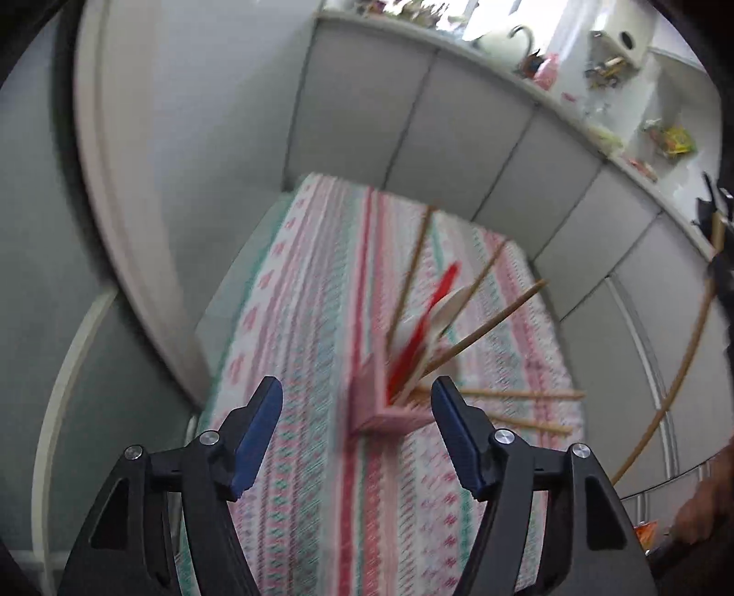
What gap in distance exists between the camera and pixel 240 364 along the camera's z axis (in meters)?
0.30

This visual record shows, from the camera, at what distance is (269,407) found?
0.321ft

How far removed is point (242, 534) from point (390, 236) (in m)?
0.53

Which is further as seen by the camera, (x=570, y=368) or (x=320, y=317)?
(x=570, y=368)

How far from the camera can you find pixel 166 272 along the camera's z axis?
25.3 cm

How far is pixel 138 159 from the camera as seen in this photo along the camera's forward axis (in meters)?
0.14

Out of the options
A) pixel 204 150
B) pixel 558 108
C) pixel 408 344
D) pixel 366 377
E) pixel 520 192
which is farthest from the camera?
pixel 520 192

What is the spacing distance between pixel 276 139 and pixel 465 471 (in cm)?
97.5

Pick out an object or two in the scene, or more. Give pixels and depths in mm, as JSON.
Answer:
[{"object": "striped cloth", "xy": [312, 293], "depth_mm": 397}, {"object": "white spoon", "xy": [447, 304], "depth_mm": 218}, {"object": "pink utensil holder", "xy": [386, 410], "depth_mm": 216}, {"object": "red utensil", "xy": [424, 323], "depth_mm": 235}]

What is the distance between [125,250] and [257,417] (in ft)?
0.65

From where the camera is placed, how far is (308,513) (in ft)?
0.74

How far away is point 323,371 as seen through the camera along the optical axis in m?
0.33

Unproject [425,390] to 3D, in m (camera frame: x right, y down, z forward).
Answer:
(0.063, 0.076, 0.252)

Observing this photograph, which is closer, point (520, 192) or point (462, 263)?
point (462, 263)

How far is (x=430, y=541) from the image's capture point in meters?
0.23

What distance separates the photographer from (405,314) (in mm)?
423

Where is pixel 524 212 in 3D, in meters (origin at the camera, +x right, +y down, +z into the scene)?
(0.708, -0.413, 1.000)

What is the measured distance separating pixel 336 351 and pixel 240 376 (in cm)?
12.2
